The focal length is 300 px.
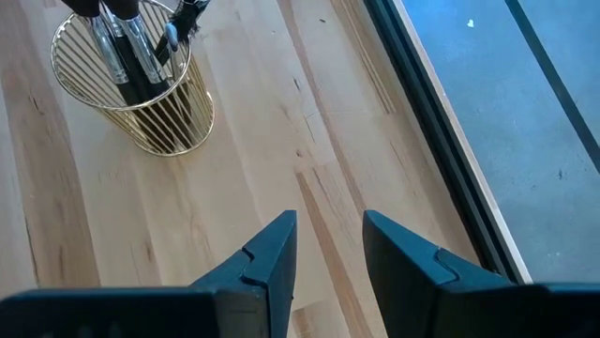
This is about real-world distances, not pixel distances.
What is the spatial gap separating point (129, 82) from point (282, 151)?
13.3cm

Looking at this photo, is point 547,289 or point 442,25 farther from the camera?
point 442,25

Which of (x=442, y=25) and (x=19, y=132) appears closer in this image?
(x=19, y=132)

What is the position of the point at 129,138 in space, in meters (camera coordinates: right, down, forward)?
(-0.155, -0.028, 0.271)

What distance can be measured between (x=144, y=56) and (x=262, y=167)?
127 mm

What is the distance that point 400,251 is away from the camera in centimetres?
7.4

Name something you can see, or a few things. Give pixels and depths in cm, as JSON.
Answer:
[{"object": "black frame rail", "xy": [422, 113], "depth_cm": 30.7}]

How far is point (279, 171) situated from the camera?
0.28 metres

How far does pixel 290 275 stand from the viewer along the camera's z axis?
8.5 centimetres

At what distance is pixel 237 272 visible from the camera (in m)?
0.06

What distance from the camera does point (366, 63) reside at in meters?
0.32

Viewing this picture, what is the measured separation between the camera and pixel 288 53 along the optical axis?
310 mm

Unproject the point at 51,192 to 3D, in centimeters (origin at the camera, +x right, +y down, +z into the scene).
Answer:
(-21.0, 1.9, 25.1)

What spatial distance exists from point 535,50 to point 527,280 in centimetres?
163.1

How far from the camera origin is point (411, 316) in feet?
0.23

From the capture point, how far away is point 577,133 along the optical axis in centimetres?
137.1

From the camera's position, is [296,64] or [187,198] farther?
[296,64]

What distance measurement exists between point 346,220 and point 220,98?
6.45 inches
